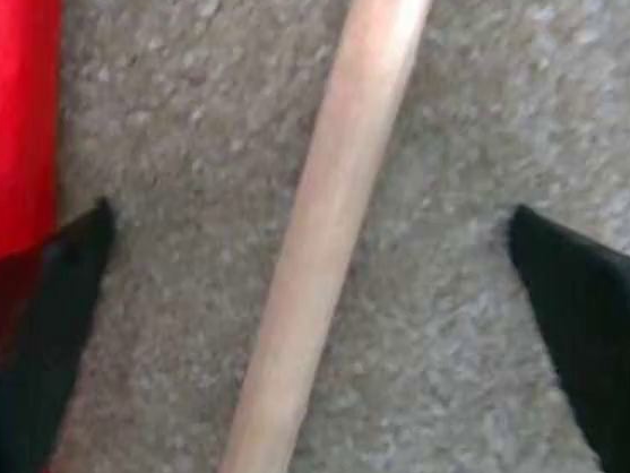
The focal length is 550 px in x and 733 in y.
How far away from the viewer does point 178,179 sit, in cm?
12.9

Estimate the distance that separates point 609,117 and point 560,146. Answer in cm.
1.1

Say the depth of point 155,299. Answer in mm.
134

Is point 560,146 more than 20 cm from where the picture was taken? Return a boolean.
false

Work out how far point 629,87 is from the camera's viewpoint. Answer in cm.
12.8

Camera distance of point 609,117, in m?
0.129

